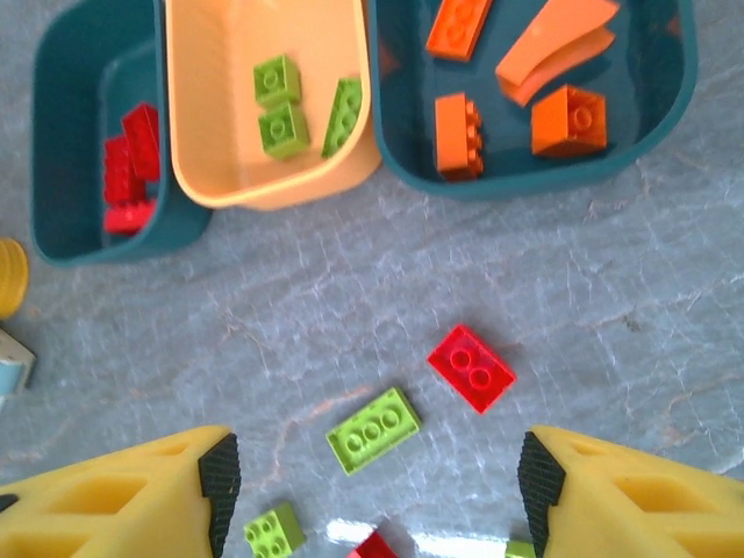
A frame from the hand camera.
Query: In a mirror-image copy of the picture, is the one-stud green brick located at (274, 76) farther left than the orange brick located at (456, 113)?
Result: no
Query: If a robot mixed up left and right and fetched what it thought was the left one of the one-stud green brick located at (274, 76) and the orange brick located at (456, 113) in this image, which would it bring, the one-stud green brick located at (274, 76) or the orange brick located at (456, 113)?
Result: the orange brick
